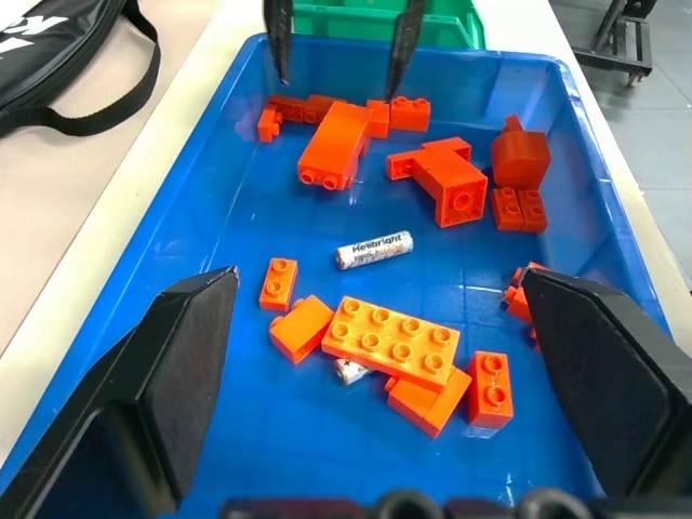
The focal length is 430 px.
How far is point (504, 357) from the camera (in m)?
0.194
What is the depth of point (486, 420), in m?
0.186
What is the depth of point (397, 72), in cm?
21.4
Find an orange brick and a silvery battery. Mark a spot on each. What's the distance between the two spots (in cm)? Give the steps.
Orange brick: pixel (404, 346), depth ≈ 19.1 cm
Silvery battery: pixel (357, 254), depth ≈ 23.5 cm
Offset across the image ≈ 4.7 cm
Depth offset = 23.5 − 19.1 = 4.4 cm
Distance = √(offset across the image² + depth offset²) = √(4.7² + 4.4²) = 6.4 cm
